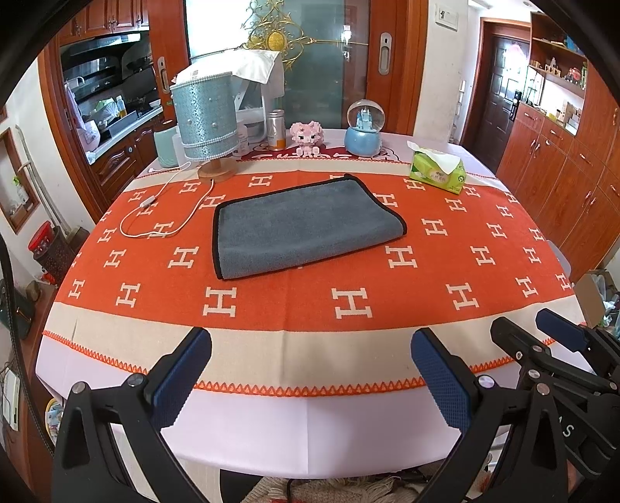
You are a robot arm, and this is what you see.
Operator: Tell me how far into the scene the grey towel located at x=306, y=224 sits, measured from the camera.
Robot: about 37.9 cm
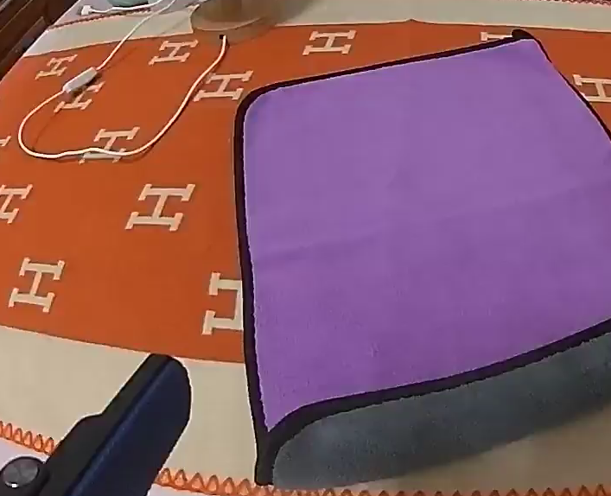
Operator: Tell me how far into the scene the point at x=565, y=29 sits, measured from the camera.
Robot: about 46.9 cm
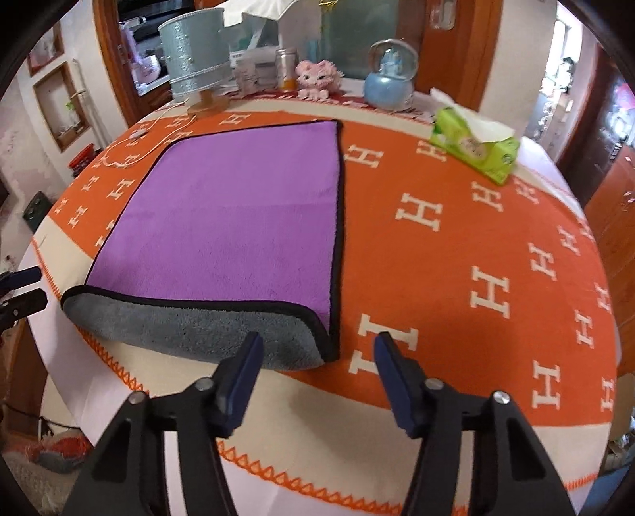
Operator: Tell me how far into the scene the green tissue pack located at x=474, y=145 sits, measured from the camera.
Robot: about 25.0 cm
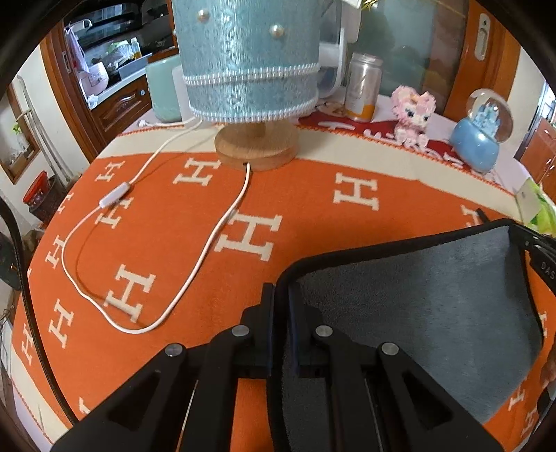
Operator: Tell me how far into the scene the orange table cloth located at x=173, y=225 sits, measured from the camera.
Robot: about 18.4 cm
